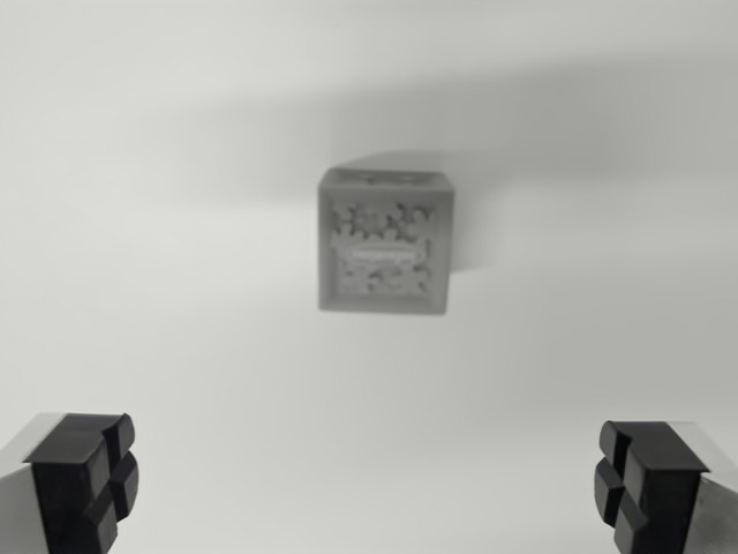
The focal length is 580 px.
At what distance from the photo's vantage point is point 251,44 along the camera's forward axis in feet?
0.87

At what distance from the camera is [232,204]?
288 mm

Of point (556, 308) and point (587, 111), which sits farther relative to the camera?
point (556, 308)

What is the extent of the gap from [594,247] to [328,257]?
13.7 cm

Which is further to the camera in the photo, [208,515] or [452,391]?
[208,515]

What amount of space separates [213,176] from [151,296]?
0.07 metres

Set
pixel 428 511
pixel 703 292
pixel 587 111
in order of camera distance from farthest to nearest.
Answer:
pixel 428 511 → pixel 703 292 → pixel 587 111

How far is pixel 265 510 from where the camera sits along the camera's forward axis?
34.1 centimetres

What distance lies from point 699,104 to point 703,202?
4.6cm

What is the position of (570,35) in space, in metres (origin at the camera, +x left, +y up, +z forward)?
(-0.086, 0.108, 0.262)

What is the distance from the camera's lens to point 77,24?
265mm

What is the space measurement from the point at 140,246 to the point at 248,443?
0.12m

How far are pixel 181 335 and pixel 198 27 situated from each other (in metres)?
0.15

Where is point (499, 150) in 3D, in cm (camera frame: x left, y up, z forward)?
(-5.8, 6.1, 27.7)

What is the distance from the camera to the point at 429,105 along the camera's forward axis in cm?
27.2

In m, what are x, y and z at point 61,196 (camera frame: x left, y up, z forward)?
(0.155, 0.040, 0.289)

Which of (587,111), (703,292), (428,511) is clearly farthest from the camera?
(428,511)

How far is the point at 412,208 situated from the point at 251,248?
9.7 centimetres

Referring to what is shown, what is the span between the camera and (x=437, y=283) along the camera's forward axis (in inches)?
9.65

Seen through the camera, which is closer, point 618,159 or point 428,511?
point 618,159

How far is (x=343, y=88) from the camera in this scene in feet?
0.89

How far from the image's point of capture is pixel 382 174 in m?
0.28

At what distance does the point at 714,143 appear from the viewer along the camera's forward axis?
0.898ft
